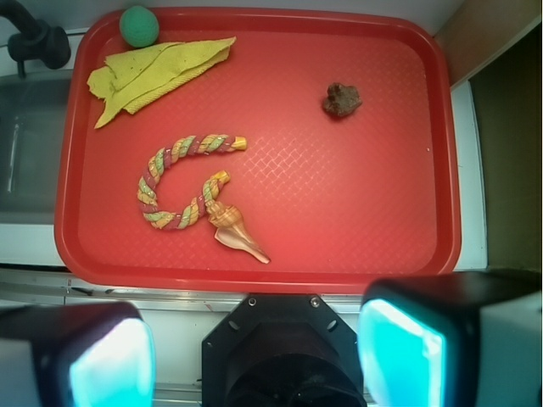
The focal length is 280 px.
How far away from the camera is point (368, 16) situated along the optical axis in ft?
0.934

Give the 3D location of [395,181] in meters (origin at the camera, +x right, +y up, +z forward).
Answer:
(0.138, 0.026, 0.276)

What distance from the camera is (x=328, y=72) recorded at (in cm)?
28.4

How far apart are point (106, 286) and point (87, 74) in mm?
213

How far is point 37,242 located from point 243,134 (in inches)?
9.17

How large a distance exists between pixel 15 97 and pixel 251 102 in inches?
10.21

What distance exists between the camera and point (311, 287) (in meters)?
0.252

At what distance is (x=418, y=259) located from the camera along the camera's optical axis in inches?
10.65

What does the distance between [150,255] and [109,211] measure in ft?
0.191

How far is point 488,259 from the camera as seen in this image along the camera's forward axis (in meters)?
0.281

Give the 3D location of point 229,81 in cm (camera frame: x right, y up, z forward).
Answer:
(-2.8, 12.7, 27.9)

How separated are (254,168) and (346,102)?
10.6cm

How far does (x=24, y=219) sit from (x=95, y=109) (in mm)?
134

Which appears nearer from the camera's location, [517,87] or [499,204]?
[517,87]

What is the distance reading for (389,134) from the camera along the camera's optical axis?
0.281m

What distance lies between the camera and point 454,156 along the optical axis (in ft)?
0.882

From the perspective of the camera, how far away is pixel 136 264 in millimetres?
262

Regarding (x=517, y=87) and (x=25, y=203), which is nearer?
(x=517, y=87)

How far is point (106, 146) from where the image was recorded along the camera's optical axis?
10.61 inches

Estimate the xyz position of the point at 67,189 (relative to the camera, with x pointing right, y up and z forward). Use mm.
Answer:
(-179, 17, 255)
